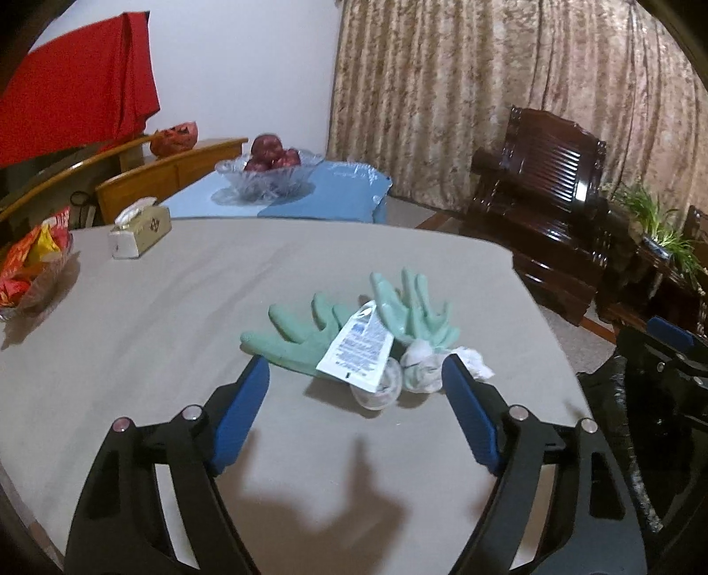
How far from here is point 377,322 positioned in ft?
0.845

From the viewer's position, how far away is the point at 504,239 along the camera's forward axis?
113.1cm

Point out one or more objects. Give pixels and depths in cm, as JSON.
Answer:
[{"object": "tissue box", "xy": [139, 230], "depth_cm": 35.4}, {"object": "white sachet", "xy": [357, 349], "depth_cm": 21.4}, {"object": "grey-covered counter", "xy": [155, 309], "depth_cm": 27.5}]

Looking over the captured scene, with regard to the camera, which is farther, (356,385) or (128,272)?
(128,272)

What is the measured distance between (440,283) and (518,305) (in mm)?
121

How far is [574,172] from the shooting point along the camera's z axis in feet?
3.846

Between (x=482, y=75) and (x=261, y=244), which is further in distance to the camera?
(x=482, y=75)

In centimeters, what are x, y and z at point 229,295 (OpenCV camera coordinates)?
(-15.5, 0.6, 30.9)

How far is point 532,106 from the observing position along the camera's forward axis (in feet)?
4.014

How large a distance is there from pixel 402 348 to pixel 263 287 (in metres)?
0.190

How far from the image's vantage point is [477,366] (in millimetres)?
216

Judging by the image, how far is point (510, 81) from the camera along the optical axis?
122.1cm

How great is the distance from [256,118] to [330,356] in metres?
1.972

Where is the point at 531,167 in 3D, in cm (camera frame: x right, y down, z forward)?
(110.7, -77.9, 133.2)

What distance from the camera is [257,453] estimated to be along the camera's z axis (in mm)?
168

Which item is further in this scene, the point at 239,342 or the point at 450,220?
the point at 450,220

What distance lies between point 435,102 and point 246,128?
4.611ft

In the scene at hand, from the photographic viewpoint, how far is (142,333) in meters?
0.242
